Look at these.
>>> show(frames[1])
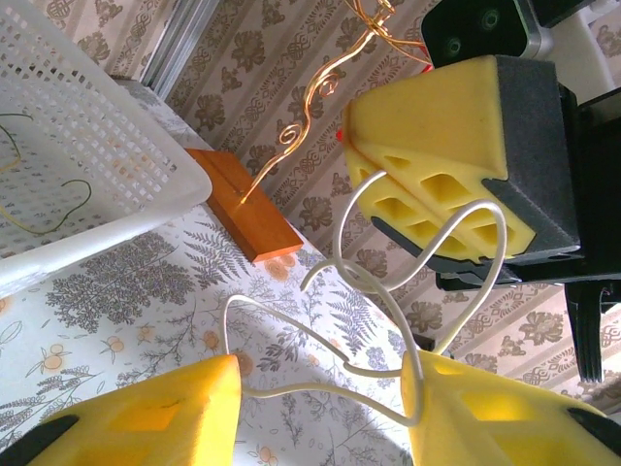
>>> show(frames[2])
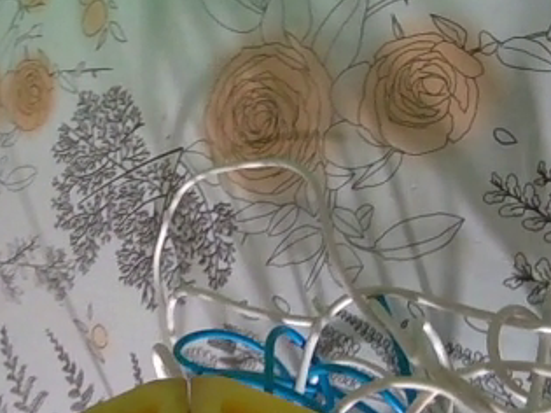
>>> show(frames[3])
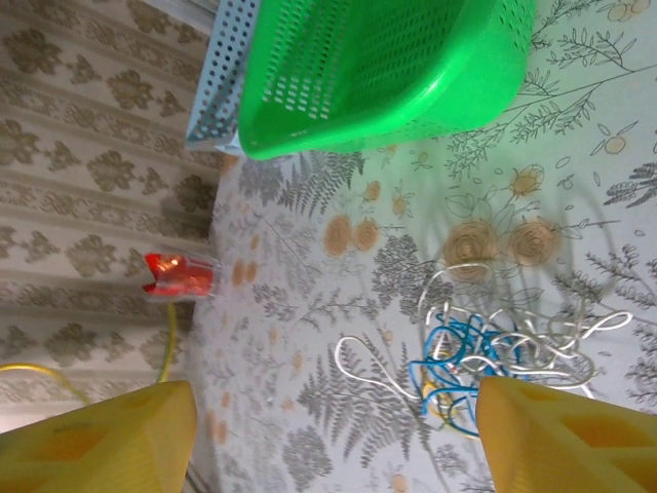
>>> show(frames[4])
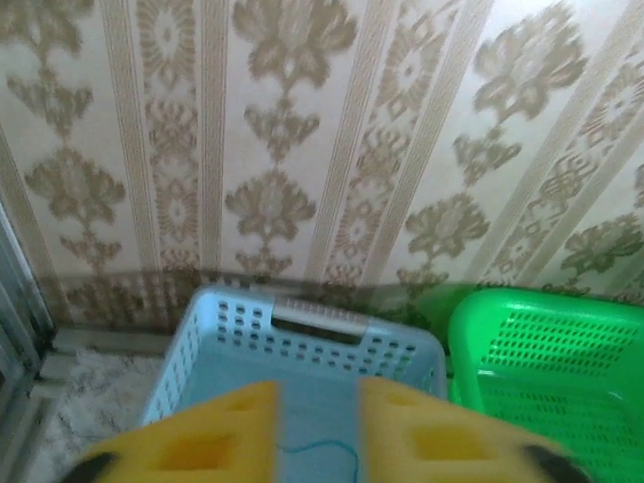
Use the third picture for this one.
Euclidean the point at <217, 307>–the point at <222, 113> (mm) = 289
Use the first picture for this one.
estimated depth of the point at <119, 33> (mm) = 595
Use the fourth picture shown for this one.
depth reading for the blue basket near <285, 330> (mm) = 388
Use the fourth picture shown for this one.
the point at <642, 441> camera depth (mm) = 430
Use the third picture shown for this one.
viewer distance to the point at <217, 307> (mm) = 582
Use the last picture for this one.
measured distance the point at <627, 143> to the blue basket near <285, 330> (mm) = 293
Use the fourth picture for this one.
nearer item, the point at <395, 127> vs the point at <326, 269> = point at <395, 127>
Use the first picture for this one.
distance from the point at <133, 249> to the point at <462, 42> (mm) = 363
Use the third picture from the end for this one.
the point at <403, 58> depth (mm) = 151
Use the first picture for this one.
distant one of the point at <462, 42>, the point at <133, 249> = point at <133, 249>
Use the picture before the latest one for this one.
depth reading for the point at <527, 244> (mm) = 233
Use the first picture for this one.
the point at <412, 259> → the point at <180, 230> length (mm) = 403
